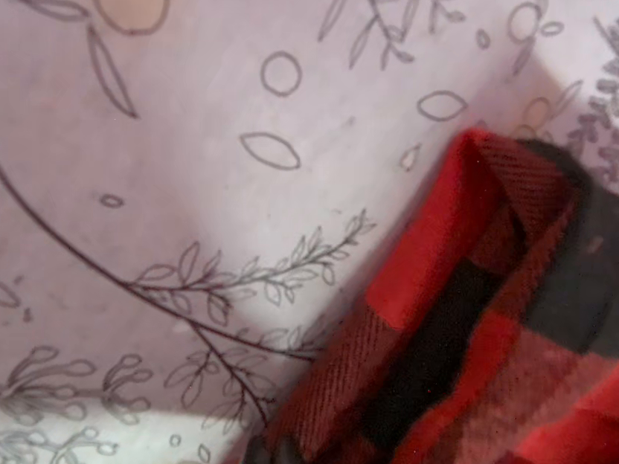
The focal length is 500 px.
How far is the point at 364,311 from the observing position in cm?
10.2

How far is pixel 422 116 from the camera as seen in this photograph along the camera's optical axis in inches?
3.34

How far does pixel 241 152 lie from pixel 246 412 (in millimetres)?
56

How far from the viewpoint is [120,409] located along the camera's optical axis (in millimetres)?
89

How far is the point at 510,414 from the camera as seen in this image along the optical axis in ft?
0.312

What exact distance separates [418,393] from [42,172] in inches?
3.17

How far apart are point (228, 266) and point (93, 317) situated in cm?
2.2

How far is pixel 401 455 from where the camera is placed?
4.15 inches

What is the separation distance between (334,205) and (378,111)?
1.7 centimetres

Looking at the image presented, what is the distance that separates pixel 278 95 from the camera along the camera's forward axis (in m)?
0.070

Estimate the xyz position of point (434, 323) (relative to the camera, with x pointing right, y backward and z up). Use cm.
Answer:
(2.4, -10.4, -1.6)

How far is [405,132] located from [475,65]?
1.6cm

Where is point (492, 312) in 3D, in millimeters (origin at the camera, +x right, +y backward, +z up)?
(33, -95, -13)

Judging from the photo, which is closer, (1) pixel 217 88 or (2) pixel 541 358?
(1) pixel 217 88

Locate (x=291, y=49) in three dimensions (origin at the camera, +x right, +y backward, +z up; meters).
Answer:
(-0.003, -0.067, 0.024)

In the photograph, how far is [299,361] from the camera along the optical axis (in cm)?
10.5

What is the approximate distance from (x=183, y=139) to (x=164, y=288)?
2.4 cm

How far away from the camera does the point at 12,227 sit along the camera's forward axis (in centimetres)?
6.2

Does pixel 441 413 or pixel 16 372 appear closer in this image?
pixel 16 372

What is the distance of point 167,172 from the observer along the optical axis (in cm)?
6.8

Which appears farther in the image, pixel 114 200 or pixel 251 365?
pixel 251 365
